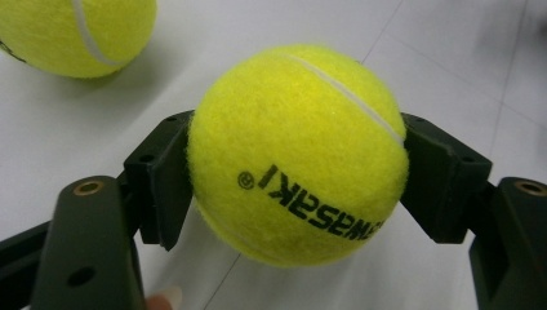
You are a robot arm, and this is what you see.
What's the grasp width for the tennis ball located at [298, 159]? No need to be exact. 0.05m.
